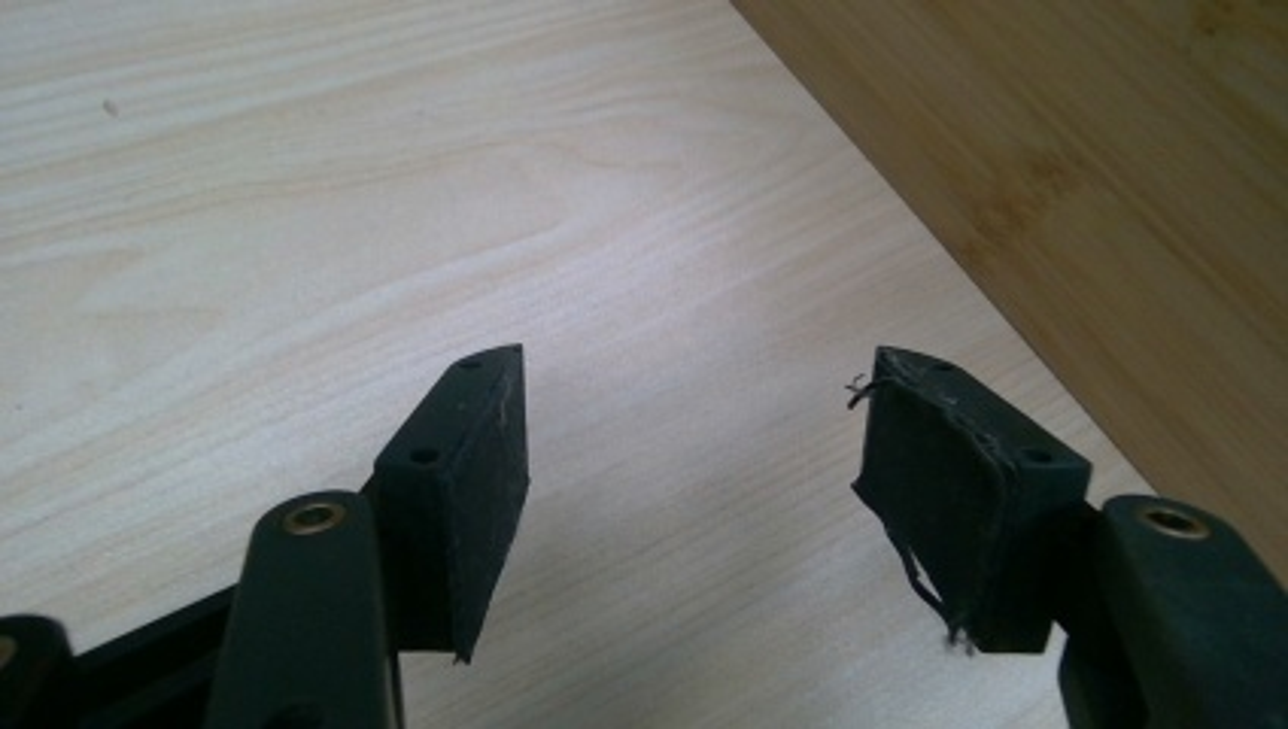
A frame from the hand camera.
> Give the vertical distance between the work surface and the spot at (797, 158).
0.0 centimeters
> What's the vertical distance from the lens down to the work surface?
11.8 centimeters
